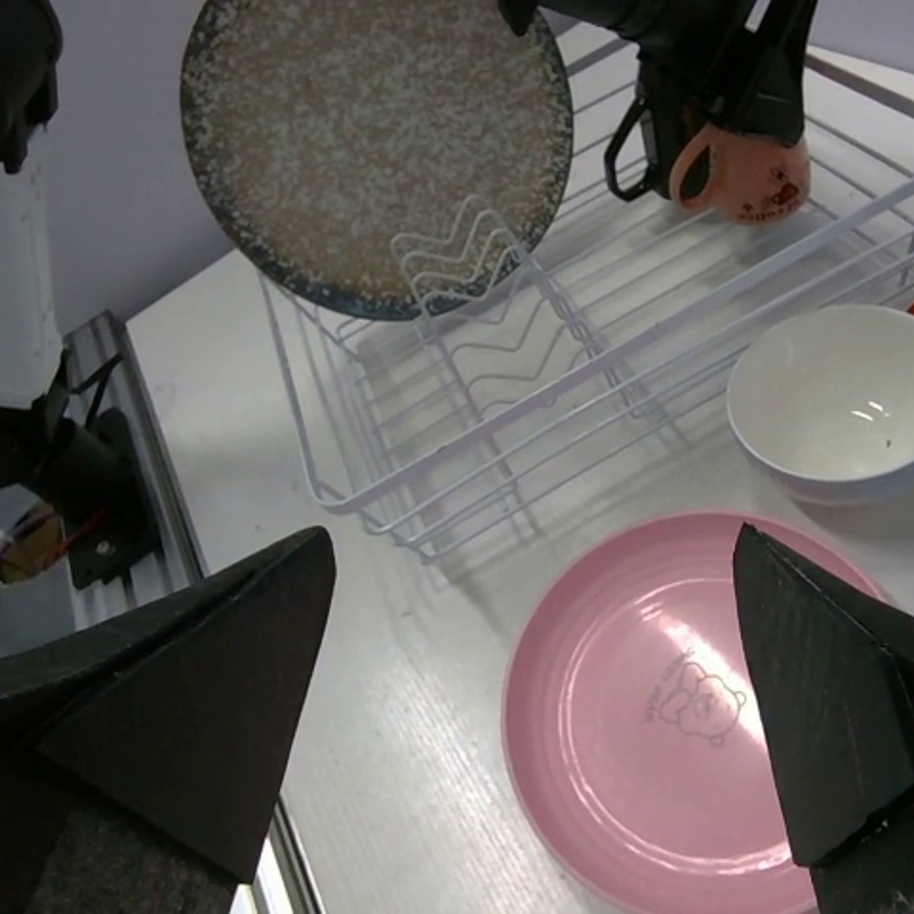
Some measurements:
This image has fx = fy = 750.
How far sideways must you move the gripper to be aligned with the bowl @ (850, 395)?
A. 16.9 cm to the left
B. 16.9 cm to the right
B
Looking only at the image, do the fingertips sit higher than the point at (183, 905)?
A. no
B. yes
B
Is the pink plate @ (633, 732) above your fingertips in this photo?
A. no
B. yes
A
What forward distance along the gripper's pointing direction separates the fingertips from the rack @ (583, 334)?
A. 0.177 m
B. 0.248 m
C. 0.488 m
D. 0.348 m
D
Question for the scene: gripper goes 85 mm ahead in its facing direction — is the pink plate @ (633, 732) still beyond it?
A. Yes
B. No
B
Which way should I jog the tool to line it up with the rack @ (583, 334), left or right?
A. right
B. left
A
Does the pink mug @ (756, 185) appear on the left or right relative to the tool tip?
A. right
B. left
A
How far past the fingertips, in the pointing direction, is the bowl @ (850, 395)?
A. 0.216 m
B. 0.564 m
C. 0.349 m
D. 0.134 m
A
